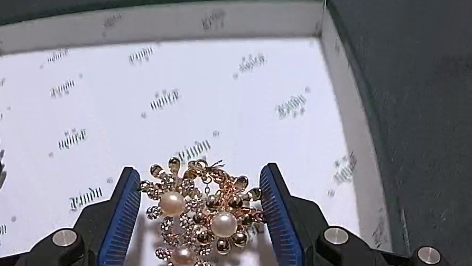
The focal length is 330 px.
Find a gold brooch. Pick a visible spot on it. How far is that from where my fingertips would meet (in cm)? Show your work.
Where the fingertips would meet: at (203, 184), depth: about 12.9 cm
Gold brooch: at (197, 220), depth: about 11.7 cm
Forward = object depth - fingertip depth = 11.7 - 12.9 = -1.2 cm
Right of the fingertips: about -0.2 cm
Down from the fingertips: about 1.1 cm
Distance = sqrt(forward^2 + right^2 + down^2) = sqrt((-1.2)^2 + (-0.2)^2 + 1.1^2) = 1.6 cm
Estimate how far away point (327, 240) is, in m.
0.074
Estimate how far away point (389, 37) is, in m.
0.210
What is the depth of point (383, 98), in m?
0.169
